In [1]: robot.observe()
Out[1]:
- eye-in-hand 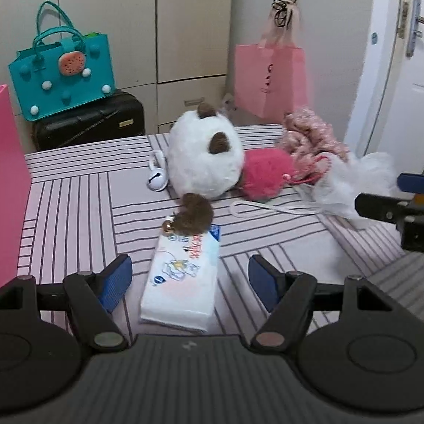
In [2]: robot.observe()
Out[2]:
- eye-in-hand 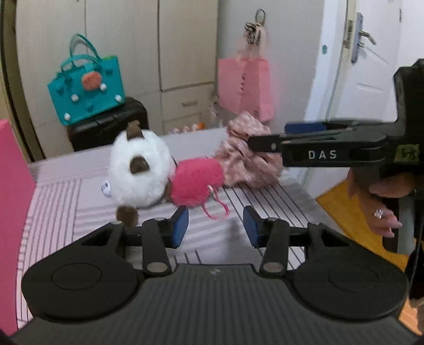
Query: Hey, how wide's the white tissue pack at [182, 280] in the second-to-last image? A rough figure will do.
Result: Measured across, the white tissue pack at [182, 280] in the second-to-last image comes to 4 centimetres.
